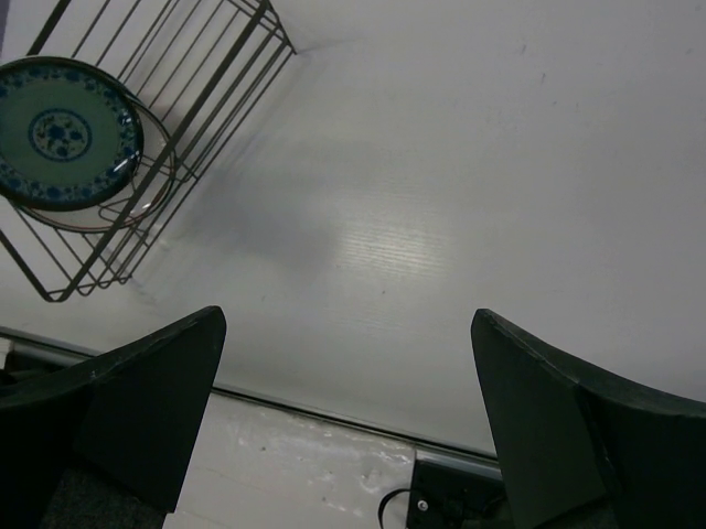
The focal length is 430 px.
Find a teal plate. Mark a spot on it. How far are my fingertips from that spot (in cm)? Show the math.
Where the fingertips would meet: pixel (345, 317), depth ≈ 14.9 cm
Teal plate: pixel (72, 140), depth ≈ 45.3 cm
Ahead = object depth - fingertip depth = 45.3 - 14.9 = 30.4 cm
Right of the fingertips ≈ -30.1 cm
Down from the fingertips ≈ -14.7 cm
Straight-line distance = sqrt(ahead^2 + right^2 + down^2) = sqrt(30.4^2 + (-30.1)^2 + (-14.7)^2) = 45.2 cm
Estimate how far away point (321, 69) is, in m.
0.493
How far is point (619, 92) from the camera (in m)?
0.390
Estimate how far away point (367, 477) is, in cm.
44.3
